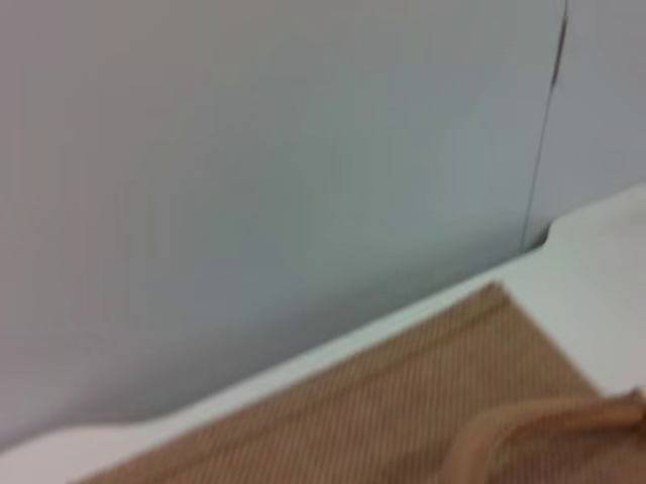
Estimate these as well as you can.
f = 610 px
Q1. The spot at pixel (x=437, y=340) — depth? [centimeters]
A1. About 37.3 centimeters from the camera.

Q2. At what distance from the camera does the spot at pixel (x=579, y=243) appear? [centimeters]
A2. The depth is 48.1 centimeters.

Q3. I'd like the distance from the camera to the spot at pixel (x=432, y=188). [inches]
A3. I'd say 16.5 inches.

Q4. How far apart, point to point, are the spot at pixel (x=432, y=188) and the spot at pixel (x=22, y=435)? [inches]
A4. Looks like 11.3 inches.

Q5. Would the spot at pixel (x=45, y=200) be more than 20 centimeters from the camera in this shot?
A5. Yes.

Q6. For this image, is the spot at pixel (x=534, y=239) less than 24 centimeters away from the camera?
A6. No.

